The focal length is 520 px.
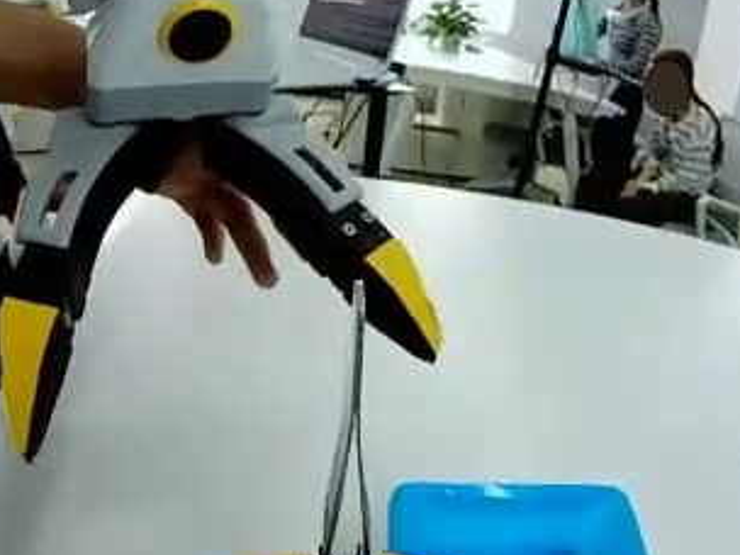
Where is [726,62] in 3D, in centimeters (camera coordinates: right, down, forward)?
(269.8, -170.7, 297.7)

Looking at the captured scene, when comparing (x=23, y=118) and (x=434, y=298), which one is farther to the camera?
(x=23, y=118)

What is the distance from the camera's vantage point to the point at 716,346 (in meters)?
0.447

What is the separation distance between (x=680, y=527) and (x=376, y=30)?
73.3cm

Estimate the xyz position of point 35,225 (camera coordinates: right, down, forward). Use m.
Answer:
(-0.114, -0.021, 0.150)

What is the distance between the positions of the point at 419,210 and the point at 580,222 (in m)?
0.235

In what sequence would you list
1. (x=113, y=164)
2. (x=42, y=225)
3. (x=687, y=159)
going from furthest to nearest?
(x=687, y=159) → (x=113, y=164) → (x=42, y=225)

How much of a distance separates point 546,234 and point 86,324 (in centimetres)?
51.3

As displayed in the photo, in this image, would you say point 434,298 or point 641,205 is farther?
point 641,205

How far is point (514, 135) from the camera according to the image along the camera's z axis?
2530 mm

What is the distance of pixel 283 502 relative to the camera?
25.4 cm

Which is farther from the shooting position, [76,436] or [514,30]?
[514,30]

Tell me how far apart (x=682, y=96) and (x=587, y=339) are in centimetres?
187.3

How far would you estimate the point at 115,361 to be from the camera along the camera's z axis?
0.328m

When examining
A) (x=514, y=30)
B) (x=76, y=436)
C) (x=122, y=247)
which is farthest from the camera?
(x=514, y=30)

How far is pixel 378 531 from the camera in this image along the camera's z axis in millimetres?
245

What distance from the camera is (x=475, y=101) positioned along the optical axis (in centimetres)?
266.2

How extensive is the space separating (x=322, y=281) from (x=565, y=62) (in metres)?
1.546

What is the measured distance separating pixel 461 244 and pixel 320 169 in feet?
1.180

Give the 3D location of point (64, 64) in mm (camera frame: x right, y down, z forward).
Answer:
(-156, -116, 218)

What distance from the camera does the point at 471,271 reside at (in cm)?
50.0

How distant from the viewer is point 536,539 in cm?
23.4

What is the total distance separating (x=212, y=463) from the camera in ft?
0.882
